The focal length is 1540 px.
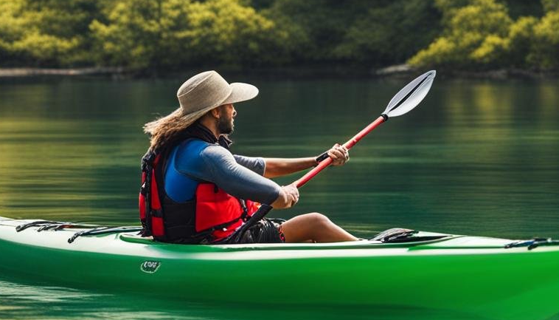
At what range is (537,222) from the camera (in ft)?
45.2

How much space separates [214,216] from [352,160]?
1255cm

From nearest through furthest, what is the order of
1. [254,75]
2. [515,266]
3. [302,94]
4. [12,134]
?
1. [515,266]
2. [12,134]
3. [302,94]
4. [254,75]

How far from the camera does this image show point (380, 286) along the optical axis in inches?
347

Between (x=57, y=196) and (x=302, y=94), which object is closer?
(x=57, y=196)

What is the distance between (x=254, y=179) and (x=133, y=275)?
4.11 feet

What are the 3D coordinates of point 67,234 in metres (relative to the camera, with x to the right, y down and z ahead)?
(-1.43, 0.50, 10.48)

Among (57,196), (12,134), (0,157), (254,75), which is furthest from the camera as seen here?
(254,75)

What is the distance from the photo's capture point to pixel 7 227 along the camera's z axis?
1102cm

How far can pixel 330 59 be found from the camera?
70957 mm

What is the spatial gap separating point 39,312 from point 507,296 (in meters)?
2.83

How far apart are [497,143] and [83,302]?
1541 cm

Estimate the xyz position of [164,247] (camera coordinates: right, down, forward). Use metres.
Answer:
(-0.70, 0.54, 9.50)

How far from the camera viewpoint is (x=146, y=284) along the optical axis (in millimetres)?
9618

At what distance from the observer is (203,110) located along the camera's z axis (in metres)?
9.02

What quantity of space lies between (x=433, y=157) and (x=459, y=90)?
1130 inches

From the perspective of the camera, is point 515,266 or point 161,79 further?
point 161,79

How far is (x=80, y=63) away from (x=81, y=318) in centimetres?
6830

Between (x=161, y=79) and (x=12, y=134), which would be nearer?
(x=12, y=134)

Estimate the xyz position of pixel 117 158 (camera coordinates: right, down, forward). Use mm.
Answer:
(-2298, -22, 22032)

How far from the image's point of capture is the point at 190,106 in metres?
9.04

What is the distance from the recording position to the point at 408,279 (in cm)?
873

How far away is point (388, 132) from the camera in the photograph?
2830 cm
